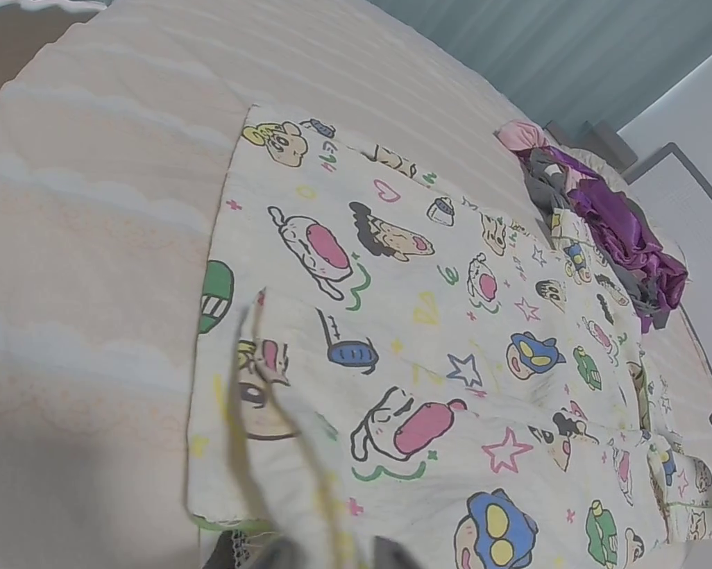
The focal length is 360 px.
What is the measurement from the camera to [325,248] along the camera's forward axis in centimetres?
18.6

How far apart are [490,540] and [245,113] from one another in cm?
27.6

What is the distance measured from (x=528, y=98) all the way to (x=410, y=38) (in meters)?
1.136

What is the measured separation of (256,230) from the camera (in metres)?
0.168

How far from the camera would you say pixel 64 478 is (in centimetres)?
7.1

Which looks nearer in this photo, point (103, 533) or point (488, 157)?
point (103, 533)

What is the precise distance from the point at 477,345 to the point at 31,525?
0.220 meters

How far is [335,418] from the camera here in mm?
115

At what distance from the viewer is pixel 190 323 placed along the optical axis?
0.124m

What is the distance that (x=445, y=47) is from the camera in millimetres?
1405

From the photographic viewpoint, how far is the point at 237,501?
85 mm

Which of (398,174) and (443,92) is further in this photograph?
(443,92)

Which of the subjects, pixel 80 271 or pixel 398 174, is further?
pixel 398 174

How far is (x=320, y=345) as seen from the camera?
12.6 cm

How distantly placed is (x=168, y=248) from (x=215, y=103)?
137 mm

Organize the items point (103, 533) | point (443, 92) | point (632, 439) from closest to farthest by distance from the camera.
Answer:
point (103, 533) → point (632, 439) → point (443, 92)

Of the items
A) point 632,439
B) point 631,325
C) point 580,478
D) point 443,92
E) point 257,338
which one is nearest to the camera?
point 257,338

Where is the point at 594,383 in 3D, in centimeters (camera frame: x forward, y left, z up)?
(29.4, -22.5, -8.3)

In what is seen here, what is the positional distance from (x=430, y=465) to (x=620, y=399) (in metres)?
0.285

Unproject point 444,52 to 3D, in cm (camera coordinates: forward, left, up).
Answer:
(105.8, -27.9, 73.9)

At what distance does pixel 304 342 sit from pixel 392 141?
264 millimetres

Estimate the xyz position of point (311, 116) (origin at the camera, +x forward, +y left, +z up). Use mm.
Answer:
(275, 33, 132)

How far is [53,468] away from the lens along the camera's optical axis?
71 mm
